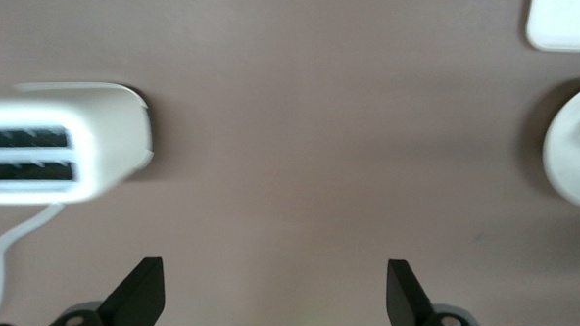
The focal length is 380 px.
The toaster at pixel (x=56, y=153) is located 0.41 m from the end effector's fingertips.
